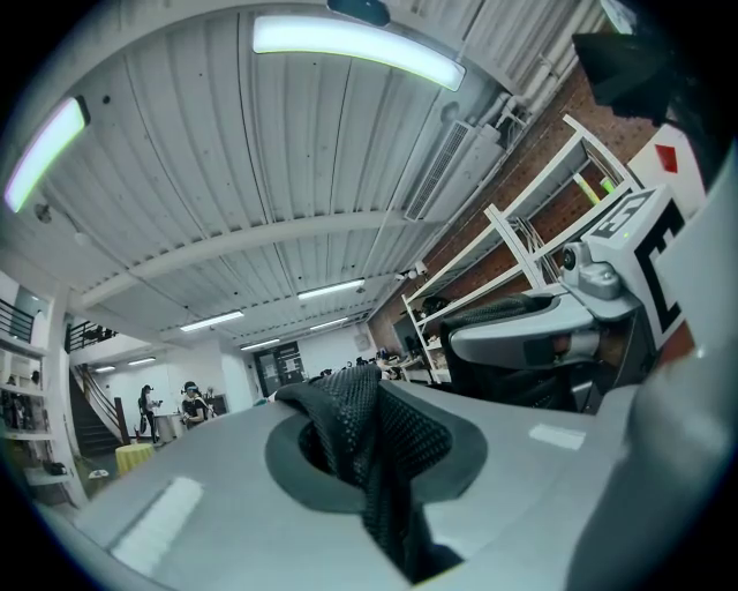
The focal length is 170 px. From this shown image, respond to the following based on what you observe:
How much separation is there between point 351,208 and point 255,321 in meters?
3.786

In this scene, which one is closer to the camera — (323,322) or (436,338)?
(436,338)

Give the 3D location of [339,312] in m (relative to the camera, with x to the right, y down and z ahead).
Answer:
(-0.896, 0.543, 5.398)

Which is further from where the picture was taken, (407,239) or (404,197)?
(407,239)

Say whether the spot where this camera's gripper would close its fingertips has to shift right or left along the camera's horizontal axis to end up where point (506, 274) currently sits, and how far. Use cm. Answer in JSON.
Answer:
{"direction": "right", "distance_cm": 119.3}

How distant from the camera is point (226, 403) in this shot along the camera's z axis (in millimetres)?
3067

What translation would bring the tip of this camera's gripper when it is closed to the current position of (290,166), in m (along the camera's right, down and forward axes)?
(-0.702, -1.194, 1.160)

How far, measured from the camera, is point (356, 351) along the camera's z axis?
17.446 feet

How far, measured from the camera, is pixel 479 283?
2.217 meters

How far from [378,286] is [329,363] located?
8.882 feet

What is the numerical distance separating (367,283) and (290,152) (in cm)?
338.6

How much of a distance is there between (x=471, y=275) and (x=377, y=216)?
1.564 metres

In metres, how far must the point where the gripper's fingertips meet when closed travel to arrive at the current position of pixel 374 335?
5.843

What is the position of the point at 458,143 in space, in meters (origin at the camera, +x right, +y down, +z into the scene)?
(0.842, -1.415, 1.217)

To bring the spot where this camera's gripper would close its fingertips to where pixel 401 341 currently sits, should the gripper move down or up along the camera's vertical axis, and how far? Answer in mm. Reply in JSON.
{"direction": "down", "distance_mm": 1043}

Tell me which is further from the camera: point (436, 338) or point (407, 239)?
point (407, 239)

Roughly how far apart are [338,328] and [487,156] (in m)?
5.314

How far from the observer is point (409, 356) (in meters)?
3.949

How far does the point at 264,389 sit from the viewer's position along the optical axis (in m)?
4.354

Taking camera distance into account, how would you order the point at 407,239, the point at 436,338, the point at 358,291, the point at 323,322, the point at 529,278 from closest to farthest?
1. the point at 529,278
2. the point at 436,338
3. the point at 407,239
4. the point at 358,291
5. the point at 323,322

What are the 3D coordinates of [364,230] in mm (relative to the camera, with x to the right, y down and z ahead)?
(-48, -953, 2477)

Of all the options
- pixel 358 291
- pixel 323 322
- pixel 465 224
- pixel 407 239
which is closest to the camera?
pixel 465 224

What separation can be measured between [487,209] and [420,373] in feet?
12.757

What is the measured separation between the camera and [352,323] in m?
5.760

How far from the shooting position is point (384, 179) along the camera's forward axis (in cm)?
175.7

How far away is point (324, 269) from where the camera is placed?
10.184 feet

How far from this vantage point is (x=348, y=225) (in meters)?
2.033
